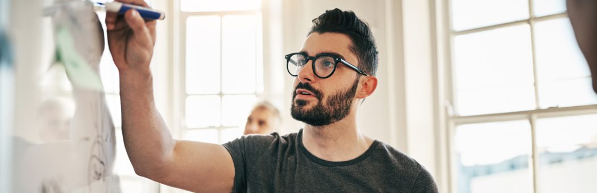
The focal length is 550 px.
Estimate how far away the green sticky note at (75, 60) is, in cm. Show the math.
Opposite edges: (59, 28), (102, 91)
True size ≈ 9.6 cm
Size in pixels = √((102 - 59)² + (91 - 28)²) = 76 px
Distance from the camera = focal length · true size / size in pixels = 550 · 9.6 / 76 = 69.5 cm
